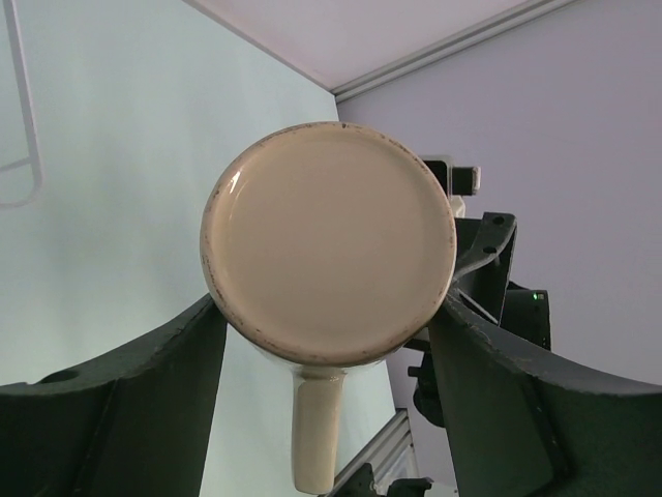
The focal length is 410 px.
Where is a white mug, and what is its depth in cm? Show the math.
Location: (327, 233)
Endpoints: (201, 228), (399, 346)
Apparent span = sqrt((399 - 201)^2 + (346 - 228)^2) = 230 px
Actual span ≈ 6.3 cm
Distance from the camera = focal length * actual span / apparent span = 410 * 6.3 / 230 = 11.2 cm
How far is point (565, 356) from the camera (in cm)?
73.3
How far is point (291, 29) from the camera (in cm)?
67.5
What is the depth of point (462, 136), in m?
0.81
